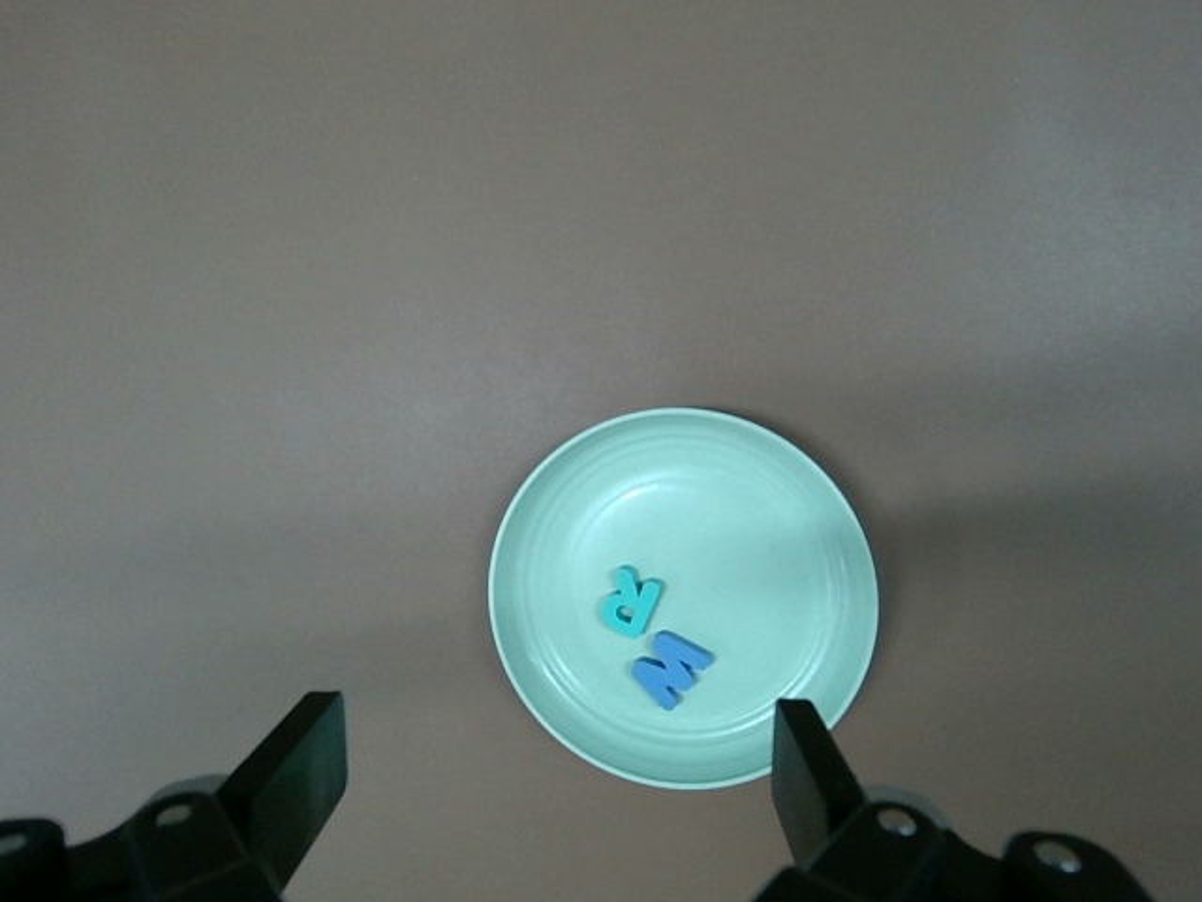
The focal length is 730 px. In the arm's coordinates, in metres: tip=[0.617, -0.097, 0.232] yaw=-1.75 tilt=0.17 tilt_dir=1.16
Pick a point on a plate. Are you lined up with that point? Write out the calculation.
Plate: pixel (789, 508)
Spot straight below the gripper: (659, 552)
Error right in the image ≈ 0.069 m
Error up in the image ≈ 0.026 m
Image right, in the arm's axes = (cos(yaw), sin(yaw)) = (cos(-1.75), sin(-1.75)) = (-0.178, -0.984)
Image up, in the arm's axes = (-sin(yaw), cos(yaw)) = (0.984, -0.178)
Move = error right × image right + error up × image up = 0.069 × (-0.178, -0.984) + 0.026 × (0.984, -0.178) = (0.013, -0.073) m
New position = tip + move = (0.617, -0.097) + (0.013, -0.073) = (0.630, -0.170) m
Distance to move = √(0.013² + (-0.073)²) = 0.074 m
Lined up (within 0.02 m)? 0.074 ≥ 0.02, so no
